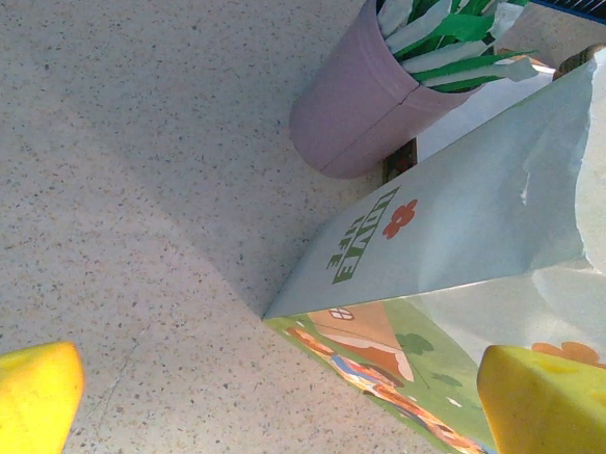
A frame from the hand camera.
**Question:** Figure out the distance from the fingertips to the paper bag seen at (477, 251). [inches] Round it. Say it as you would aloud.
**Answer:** Four inches

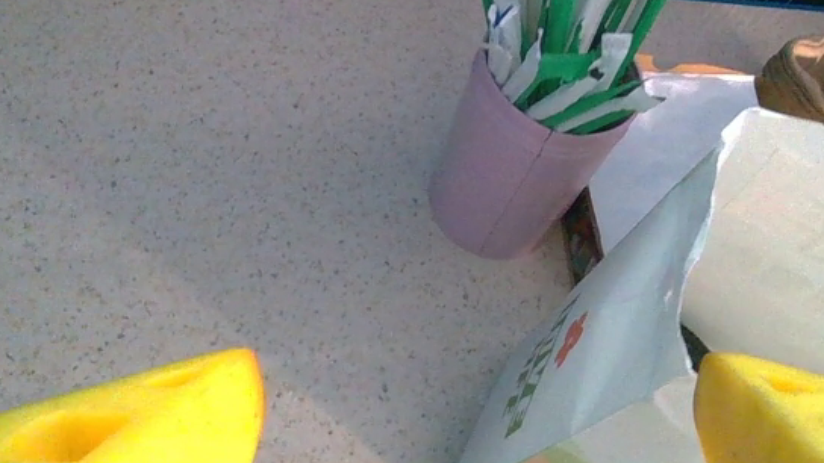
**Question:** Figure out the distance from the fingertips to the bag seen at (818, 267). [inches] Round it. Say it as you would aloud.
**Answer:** Eight inches

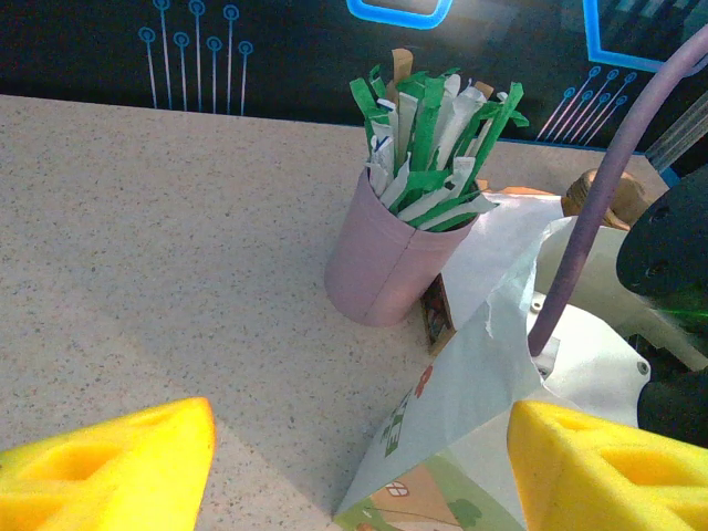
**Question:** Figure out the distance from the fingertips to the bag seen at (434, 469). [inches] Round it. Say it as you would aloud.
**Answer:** Five inches

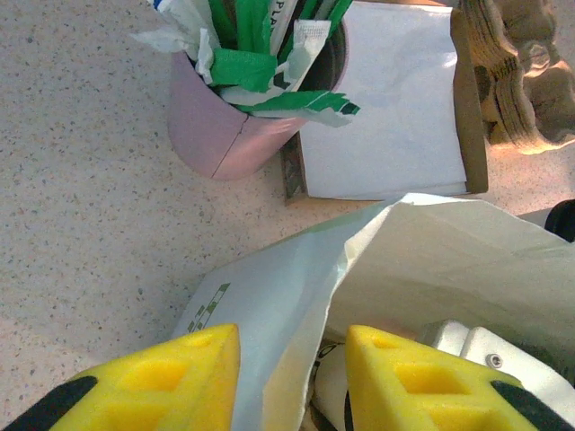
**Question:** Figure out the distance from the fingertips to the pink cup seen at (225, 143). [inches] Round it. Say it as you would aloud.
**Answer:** Seven inches

